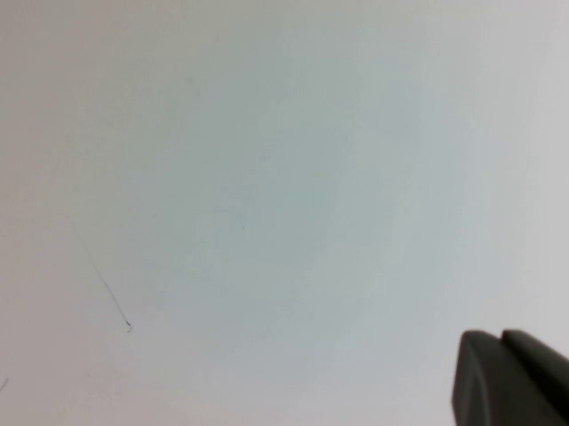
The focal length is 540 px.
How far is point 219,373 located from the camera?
22.98 inches

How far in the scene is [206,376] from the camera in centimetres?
58.5

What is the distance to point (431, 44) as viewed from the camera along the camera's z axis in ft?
1.857

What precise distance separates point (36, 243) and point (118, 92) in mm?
188

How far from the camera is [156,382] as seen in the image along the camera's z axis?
1.928ft

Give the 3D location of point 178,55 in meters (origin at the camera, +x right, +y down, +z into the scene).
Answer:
(-0.112, -0.182, 0.583)

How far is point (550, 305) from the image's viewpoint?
1.850 feet

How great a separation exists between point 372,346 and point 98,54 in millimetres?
431

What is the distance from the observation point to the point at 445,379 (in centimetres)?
57.0

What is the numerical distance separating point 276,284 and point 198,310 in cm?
9.0

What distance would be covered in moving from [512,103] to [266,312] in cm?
33.8

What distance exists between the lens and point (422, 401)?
0.571 m

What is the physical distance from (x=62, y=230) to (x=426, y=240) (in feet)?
1.289

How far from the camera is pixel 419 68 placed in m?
0.567

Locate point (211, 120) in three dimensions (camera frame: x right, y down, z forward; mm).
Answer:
(-77, -113, 582)

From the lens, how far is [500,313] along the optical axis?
566mm

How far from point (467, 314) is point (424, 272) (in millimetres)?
62

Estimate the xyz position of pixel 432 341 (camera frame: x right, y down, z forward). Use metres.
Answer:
(0.157, 0.123, 0.570)
